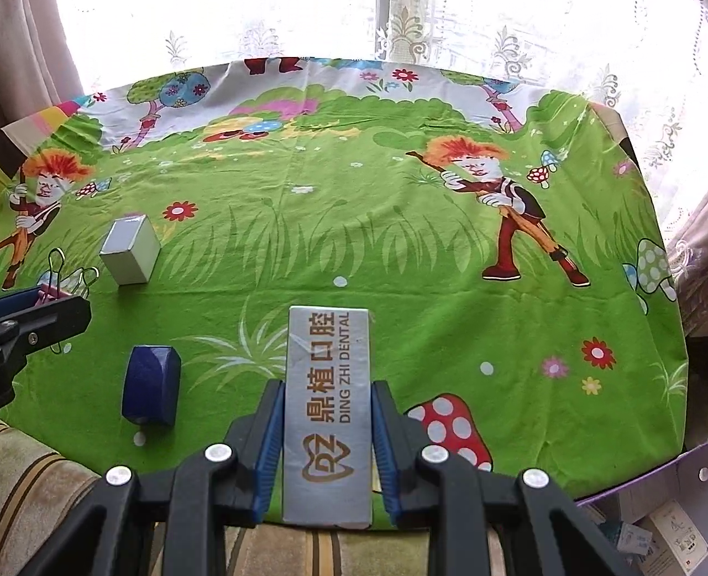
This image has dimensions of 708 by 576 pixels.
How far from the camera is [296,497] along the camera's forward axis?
0.093 meters

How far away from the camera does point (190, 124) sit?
0.453 meters

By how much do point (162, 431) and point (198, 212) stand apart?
211 millimetres

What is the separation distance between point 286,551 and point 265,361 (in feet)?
0.389

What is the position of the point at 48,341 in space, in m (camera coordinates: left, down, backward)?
(0.126, 0.021, -0.098)

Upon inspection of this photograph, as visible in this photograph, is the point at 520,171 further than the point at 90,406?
Yes

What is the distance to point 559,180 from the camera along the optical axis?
340 mm

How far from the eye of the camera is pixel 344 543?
0.436 ft

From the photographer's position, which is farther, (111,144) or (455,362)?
(111,144)

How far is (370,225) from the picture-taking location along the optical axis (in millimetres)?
290

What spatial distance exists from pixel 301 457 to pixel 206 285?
0.603 feet

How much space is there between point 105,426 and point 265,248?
184 millimetres

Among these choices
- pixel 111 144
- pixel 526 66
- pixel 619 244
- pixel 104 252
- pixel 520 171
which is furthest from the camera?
pixel 526 66

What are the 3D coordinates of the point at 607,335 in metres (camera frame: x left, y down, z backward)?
(-0.213, 0.037, -0.224)

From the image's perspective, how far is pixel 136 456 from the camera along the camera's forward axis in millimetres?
158

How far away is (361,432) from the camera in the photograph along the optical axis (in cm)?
10.4

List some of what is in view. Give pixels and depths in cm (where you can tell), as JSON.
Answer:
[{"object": "silver carton", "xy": [328, 415], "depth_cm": 10.5}, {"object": "clip", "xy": [52, 290]}, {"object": "dark blue block", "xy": [151, 385], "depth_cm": 16.5}]

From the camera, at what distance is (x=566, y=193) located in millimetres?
327
